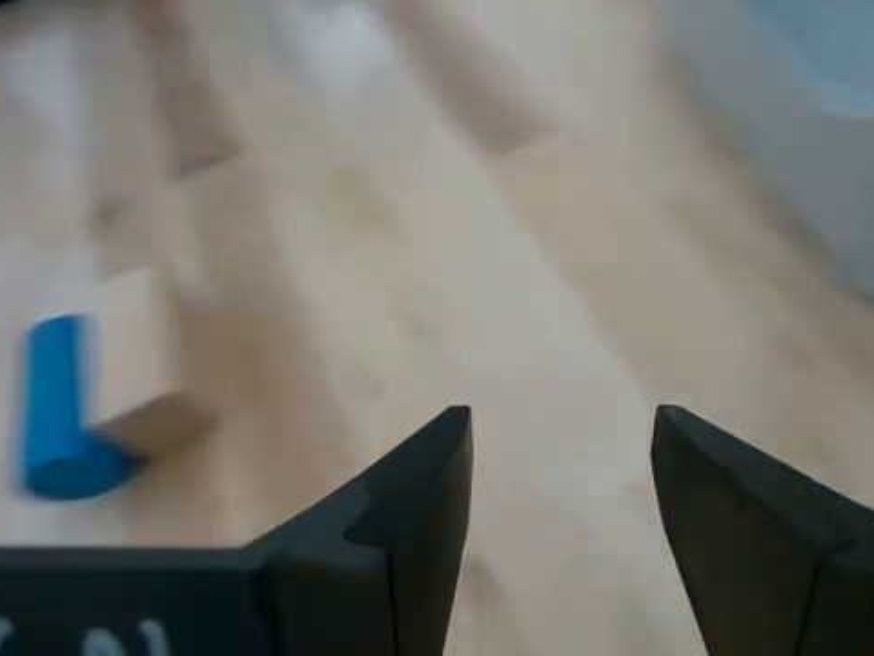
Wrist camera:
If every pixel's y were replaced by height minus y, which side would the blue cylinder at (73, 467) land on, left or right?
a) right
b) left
b
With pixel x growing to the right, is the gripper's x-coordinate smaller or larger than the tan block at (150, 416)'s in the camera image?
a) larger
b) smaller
a
